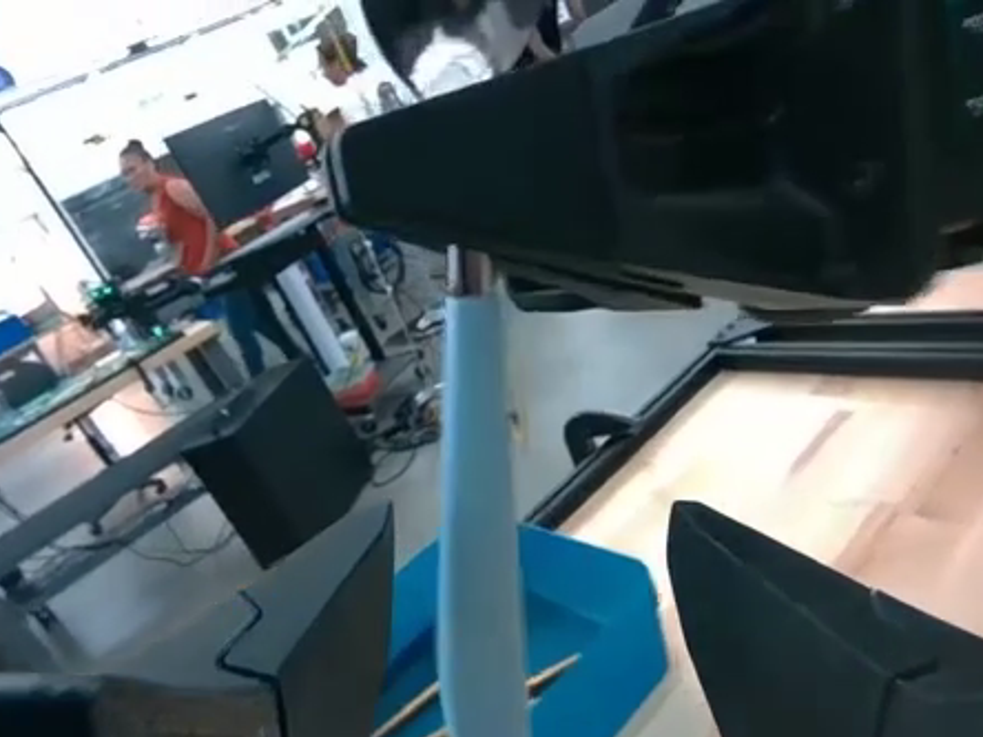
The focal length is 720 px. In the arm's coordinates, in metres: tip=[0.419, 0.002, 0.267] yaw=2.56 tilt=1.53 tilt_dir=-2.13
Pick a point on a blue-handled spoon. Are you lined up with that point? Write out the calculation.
Blue-handled spoon: at (479, 532)
Where the gripper would land if lowered vertically: (535, 529)
Error right in the picture ~ -0.008 m
Error up in the picture ~ 0.002 m
Picture right, in the arm's axes = (cos(yaw), sin(yaw)) = (cos(2.56), sin(2.56)) = (-0.836, 0.549)
Picture up, in the arm's axes = (-sin(yaw), cos(yaw)) = (-0.549, -0.836)
Move = error right * picture right + error up * picture up = -0.008 * (-0.836, 0.549) + 0.002 * (-0.549, -0.836) = (0.006, -0.006) m
Target = tip + move = (0.419, 0.002) + (0.006, -0.006) = (0.425, -0.004) m
Length of the move = sqrt(0.006**2 + (-0.006)**2) = 0.008 m
Lined up (within 0.02 m)? 0.008 < 0.02, so yes
